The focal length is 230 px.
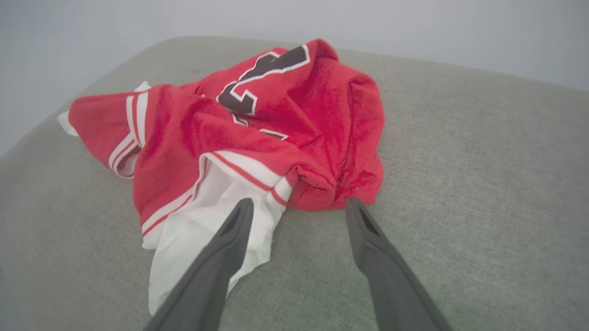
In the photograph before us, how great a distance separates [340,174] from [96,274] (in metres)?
0.23

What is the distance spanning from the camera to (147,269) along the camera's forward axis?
187mm

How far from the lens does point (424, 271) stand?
0.483 ft

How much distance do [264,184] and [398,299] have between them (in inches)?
3.94

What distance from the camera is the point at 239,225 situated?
0.296ft

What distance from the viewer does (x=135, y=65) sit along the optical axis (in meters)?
0.42

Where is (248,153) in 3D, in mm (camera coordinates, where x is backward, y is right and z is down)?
(-153, -31, -8)

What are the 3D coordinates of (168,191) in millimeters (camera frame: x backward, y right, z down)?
(-185, -103, 21)

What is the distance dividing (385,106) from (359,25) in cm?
31.0

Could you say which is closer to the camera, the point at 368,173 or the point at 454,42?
the point at 368,173

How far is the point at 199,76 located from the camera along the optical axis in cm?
34.5

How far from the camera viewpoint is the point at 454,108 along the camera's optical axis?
22.7 centimetres

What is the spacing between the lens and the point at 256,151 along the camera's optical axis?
0.15 metres

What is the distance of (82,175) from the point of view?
26.5 cm

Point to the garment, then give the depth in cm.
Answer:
(258, 137), 16.3 cm

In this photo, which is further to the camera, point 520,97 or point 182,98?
point 520,97

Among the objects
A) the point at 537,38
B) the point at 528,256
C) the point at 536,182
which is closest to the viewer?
the point at 528,256

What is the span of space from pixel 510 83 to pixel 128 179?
436 millimetres
